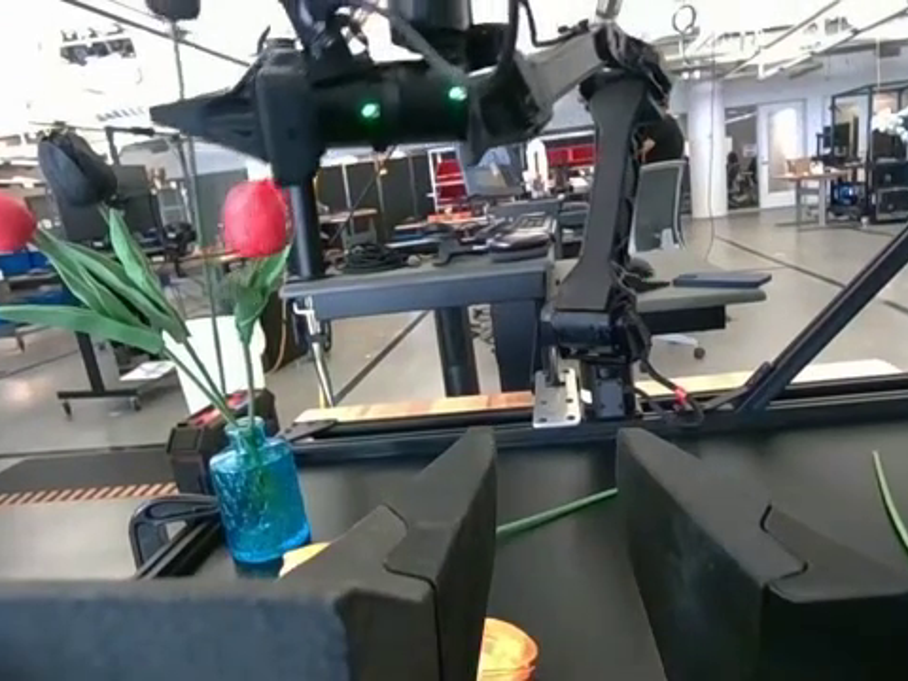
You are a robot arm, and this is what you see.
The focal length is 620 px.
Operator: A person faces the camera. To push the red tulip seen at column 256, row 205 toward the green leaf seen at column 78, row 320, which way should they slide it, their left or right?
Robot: Right.
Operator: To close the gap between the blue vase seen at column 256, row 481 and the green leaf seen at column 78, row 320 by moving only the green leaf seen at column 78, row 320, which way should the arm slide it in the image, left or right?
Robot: Right.
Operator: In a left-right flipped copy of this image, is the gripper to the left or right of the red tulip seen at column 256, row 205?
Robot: Left.
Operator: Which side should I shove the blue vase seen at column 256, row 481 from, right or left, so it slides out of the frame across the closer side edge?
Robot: Right.
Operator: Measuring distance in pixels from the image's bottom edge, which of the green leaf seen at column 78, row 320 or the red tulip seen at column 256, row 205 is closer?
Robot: The green leaf.
